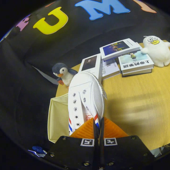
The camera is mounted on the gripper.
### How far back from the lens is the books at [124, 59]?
0.354 m, roughly.

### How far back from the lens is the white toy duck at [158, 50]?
0.203 m, roughly.

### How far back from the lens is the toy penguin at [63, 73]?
0.488 m, roughly.

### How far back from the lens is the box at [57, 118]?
0.362 m, roughly.

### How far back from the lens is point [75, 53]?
0.726 m, roughly.

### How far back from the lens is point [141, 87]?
0.297 m, roughly.

